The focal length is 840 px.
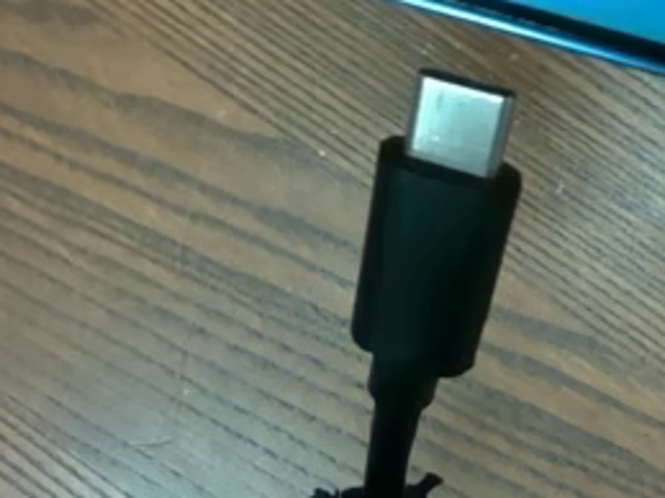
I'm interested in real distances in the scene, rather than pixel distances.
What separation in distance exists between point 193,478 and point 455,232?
0.197m

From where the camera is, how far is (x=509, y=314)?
235 millimetres

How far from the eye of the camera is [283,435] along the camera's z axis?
0.823 ft

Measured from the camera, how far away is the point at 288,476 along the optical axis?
0.251m

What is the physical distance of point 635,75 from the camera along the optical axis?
224 millimetres

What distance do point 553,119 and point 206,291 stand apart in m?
0.113

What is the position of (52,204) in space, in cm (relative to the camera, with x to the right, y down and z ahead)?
(-8.5, -1.4, 26.2)

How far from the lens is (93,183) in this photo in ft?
0.849

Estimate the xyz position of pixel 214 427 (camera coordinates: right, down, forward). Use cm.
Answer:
(-3.5, 5.4, 25.5)

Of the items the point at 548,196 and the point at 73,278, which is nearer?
the point at 548,196

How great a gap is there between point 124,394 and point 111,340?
0.056 feet

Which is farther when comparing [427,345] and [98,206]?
[98,206]

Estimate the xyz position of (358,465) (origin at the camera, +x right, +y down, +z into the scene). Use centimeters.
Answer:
(0.8, 6.4, 24.7)

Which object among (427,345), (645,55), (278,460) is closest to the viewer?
(645,55)

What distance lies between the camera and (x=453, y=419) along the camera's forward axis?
9.44 inches

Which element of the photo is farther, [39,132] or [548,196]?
[39,132]

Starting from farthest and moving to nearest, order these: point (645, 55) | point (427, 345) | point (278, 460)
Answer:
point (278, 460) → point (427, 345) → point (645, 55)

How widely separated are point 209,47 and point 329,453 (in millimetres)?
125

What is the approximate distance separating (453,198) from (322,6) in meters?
0.173

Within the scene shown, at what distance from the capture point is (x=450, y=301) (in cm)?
8.6

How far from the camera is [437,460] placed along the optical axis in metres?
0.241

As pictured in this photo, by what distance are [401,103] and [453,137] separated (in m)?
0.160

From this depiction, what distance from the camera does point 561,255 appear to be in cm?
23.1
